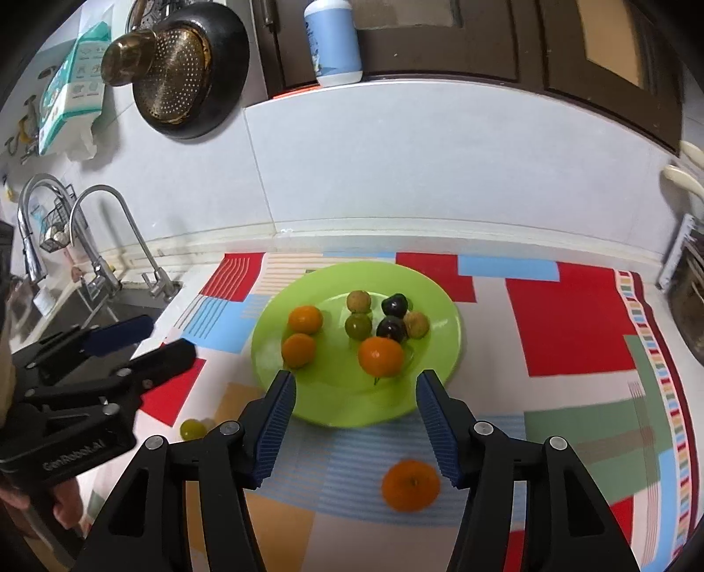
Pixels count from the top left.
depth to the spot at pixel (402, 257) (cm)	36.6
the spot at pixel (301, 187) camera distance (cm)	35.0
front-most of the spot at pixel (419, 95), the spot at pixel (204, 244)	spot at pixel (419, 95)
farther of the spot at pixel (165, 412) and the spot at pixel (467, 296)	spot at pixel (467, 296)
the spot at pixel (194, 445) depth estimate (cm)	6.6
